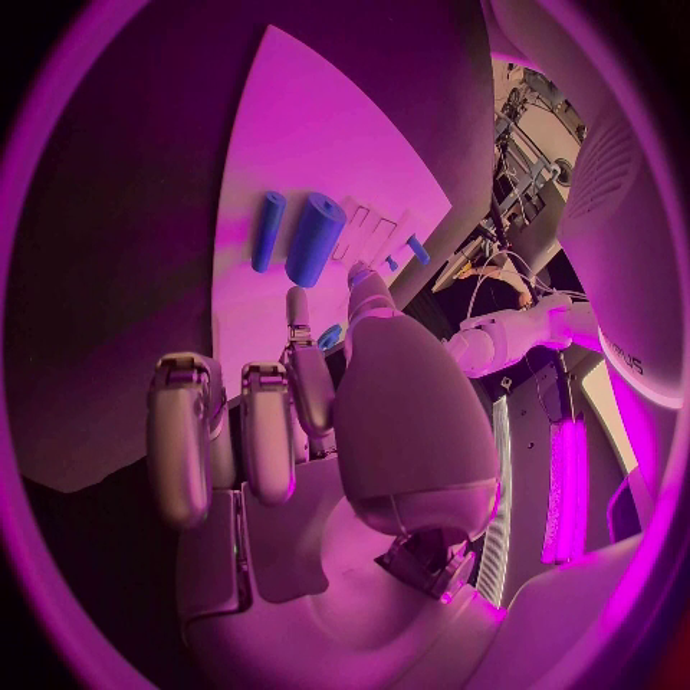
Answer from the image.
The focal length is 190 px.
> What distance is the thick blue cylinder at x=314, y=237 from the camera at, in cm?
approx. 13 cm
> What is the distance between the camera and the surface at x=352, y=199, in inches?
approx. 6 in
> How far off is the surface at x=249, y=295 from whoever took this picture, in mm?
approx. 171 mm
